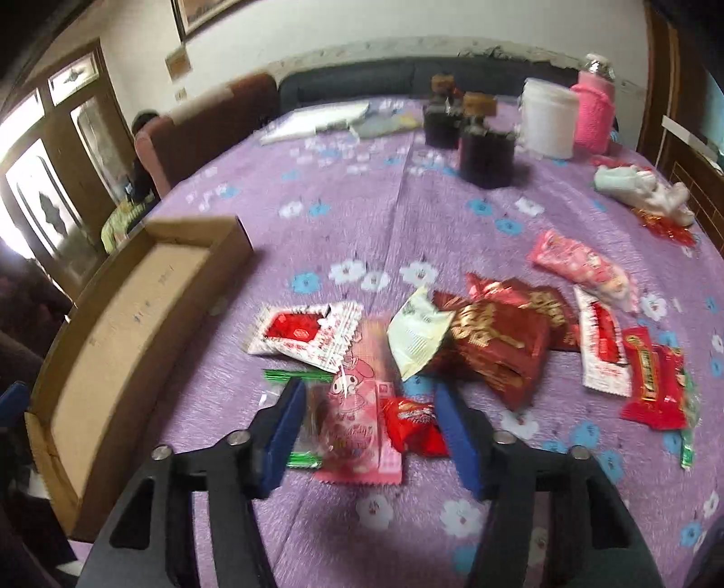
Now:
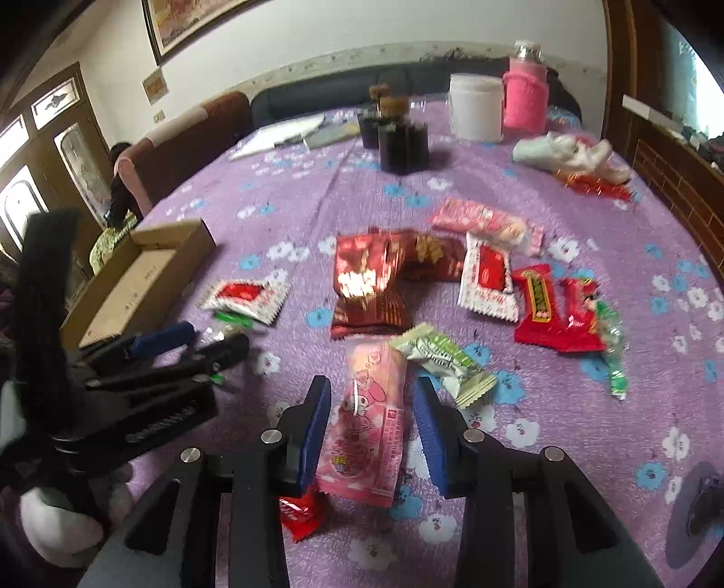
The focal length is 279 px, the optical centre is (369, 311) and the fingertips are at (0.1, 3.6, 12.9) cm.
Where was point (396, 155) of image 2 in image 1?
[477, 163]
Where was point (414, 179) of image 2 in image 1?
[499, 196]
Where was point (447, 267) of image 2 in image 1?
[565, 333]
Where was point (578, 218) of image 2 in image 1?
[661, 269]
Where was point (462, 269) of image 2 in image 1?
[579, 337]
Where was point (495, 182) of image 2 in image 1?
[585, 213]
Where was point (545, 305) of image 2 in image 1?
[652, 382]
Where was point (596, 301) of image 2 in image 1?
[684, 374]
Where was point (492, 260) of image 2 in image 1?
[605, 325]
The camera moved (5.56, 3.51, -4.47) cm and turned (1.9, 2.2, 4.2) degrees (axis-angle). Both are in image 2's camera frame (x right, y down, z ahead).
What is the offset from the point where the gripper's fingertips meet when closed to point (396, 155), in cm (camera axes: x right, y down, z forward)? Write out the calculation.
Match in image 1: (477, 163)
Lens distortion: too large to triangulate
Depth by eye ≈ 26.8 cm
Right of the camera ≈ 3.0 cm
Down from the camera ≈ -16.9 cm
From the fingertips = (right, down, depth) - fingertips = (3.0, -16.9, 26.8) - (0.1, 3.6, 12.9) = (2.9, -20.5, 13.9) cm
If I closed now, would that point be between the fingertips? no
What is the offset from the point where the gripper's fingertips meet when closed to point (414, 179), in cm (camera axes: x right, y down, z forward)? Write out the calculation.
Match in image 1: (499, 196)
Lens distortion: too large to triangulate
Depth by eye ≈ 27.4 cm
Right of the camera ≈ 4.8 cm
Down from the camera ≈ -14.2 cm
From the fingertips = (right, down, depth) - fingertips = (4.8, -14.2, 27.4) - (0.1, 3.6, 12.9) = (4.7, -17.8, 14.5) cm
If I closed now, would that point be between the fingertips? no
